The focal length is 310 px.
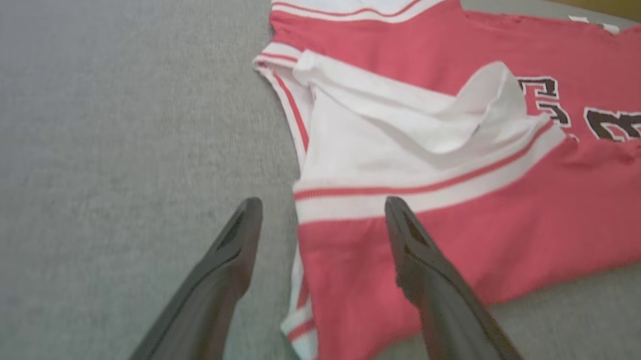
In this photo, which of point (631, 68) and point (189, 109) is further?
point (631, 68)

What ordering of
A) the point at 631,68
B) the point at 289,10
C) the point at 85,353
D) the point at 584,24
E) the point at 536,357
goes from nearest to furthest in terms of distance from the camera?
1. the point at 85,353
2. the point at 536,357
3. the point at 289,10
4. the point at 631,68
5. the point at 584,24

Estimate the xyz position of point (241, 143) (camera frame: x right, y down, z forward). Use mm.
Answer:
(-39, -18, 154)

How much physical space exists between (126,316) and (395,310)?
96mm

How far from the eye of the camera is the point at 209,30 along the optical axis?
208 mm

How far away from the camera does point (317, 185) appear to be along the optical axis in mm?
128

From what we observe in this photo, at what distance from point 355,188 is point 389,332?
0.057m

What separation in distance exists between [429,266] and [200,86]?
0.502 ft

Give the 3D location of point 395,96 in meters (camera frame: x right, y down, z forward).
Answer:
(0.040, -0.045, 0.166)

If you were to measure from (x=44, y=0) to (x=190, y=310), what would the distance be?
279 millimetres

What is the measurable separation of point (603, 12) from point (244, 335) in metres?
0.881

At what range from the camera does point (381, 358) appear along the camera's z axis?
0.114m

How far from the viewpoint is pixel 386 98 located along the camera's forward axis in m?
0.165

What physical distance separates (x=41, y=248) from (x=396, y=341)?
0.138 metres

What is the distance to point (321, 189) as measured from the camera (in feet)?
0.420

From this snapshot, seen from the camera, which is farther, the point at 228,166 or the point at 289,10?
the point at 289,10

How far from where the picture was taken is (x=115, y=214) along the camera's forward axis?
12.4cm

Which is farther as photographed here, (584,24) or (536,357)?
(584,24)

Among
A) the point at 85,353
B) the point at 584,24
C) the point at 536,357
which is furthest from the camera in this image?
the point at 584,24

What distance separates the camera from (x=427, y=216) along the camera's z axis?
13.6 centimetres

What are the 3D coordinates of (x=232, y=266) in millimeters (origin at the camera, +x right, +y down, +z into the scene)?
(-22, 22, 77)

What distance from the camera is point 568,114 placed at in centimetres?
20.5

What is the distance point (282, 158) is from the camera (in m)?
0.152
